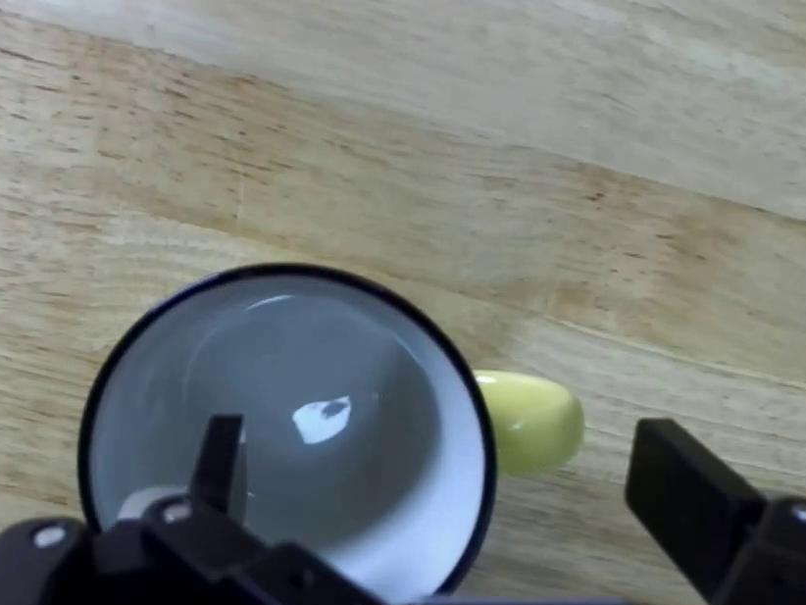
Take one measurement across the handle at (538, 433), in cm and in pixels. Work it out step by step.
True size ≈ 2.8 cm
Opposite edges: (524, 374), (548, 471)
Size in the image = √((548 - 524)² + (471 - 374)²) = 100 px
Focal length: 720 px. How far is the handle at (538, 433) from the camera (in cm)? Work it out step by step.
Depth = focal length · true size / size in the image = 720 · 2.8 / 100 = 20.2 cm
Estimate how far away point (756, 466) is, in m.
0.252
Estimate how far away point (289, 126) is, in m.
0.235
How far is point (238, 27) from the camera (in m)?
0.231
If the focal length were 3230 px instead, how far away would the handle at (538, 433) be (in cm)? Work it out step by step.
Depth = focal length · true size / size in the image = 3230 · 2.8 / 100 = 90.4 cm
